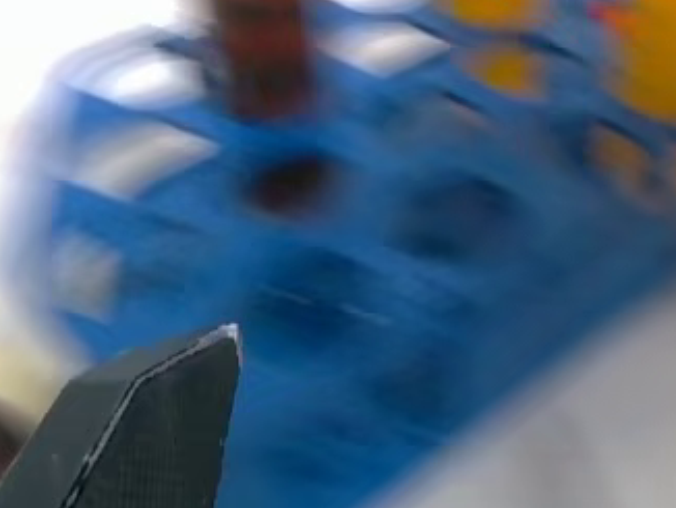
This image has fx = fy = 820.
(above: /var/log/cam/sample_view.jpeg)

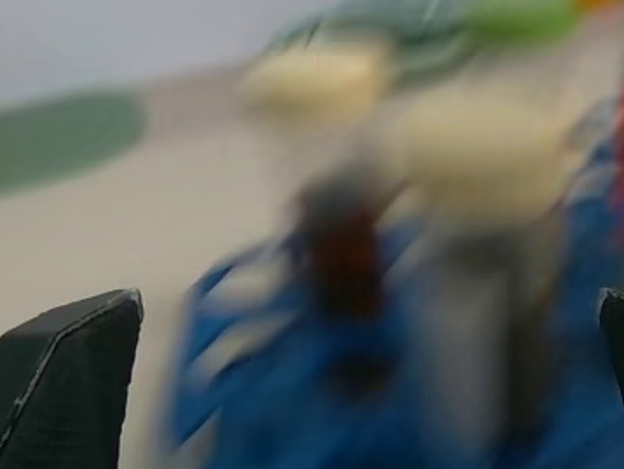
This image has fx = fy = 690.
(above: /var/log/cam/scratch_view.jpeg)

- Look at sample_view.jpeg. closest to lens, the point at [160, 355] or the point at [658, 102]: The point at [160, 355]
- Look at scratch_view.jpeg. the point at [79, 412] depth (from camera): 77 mm
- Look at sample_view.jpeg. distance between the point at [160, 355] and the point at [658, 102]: 139 mm
